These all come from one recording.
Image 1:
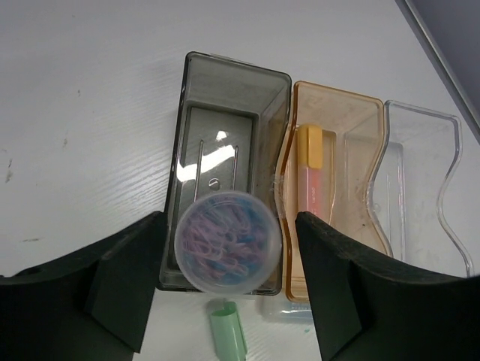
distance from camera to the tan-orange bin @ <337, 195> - 26.9 cm.
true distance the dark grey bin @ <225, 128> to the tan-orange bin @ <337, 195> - 11.9 cm.
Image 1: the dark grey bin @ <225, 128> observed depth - 26.1 cm.
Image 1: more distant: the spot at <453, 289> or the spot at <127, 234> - The spot at <127, 234>.
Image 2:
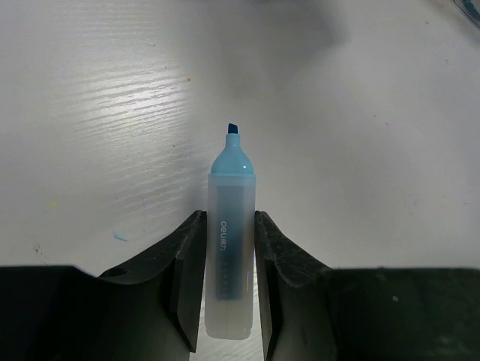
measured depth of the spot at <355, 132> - 23.5 cm.
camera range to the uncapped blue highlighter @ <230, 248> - 13.9 cm.
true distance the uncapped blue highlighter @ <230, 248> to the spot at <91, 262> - 7.1 cm.
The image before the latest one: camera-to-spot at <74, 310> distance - 7.0 cm.
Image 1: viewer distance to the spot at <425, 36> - 37.6 cm.
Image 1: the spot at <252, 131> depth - 26.7 cm.
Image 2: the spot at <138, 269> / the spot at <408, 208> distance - 24.9 cm.
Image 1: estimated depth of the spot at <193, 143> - 24.8 cm.
